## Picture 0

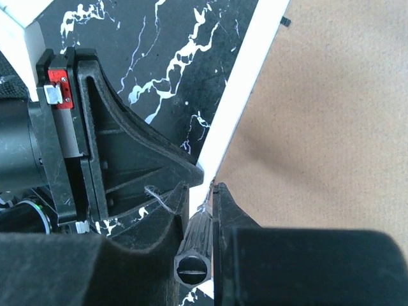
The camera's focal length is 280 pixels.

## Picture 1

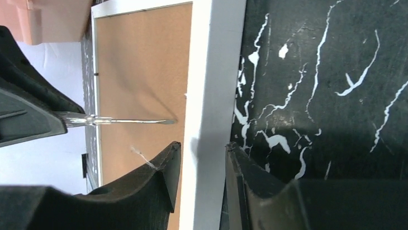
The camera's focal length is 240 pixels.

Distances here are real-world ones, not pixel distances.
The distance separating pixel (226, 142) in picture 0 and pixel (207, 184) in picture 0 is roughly 0.040 m.
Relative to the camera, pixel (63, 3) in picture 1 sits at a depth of 0.456 m.
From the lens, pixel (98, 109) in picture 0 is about 0.156 m away.
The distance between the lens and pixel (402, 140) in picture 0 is 0.161 m.
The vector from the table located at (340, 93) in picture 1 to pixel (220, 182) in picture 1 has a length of 0.098 m.
